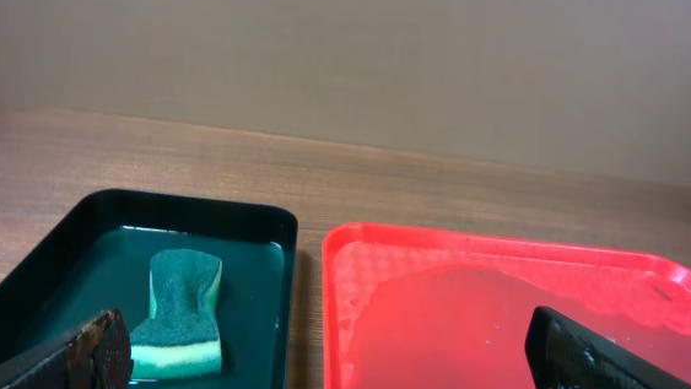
Camera distance of the surface at (548, 1) in m?
0.538 m.
Camera distance of the surface at (559, 70) in m?
0.588 m.
Camera distance of the surface at (201, 204) in m?
0.356 m.
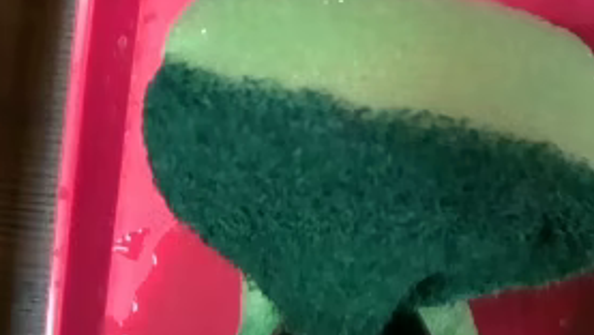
Camera distance of the surface at (28, 256) in m?
0.223 m.
Camera distance of the surface at (13, 327) in m?
0.230 m.
Camera distance of the surface at (517, 175) in m?
0.072 m.
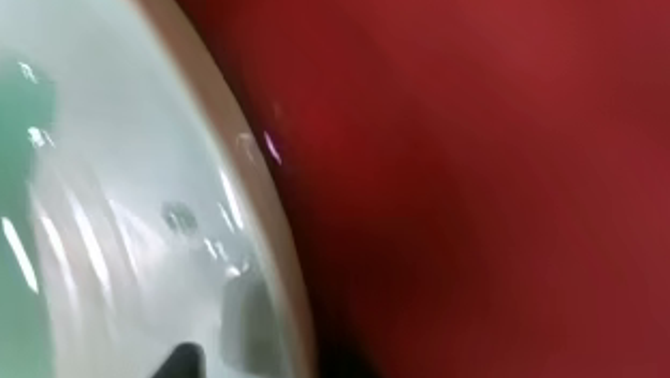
Camera distance of the surface at (559, 366) in m?
0.089 m.
Camera distance of the surface at (282, 342) in m?
0.098 m.
Camera distance of the surface at (144, 59) in m?
0.089 m.
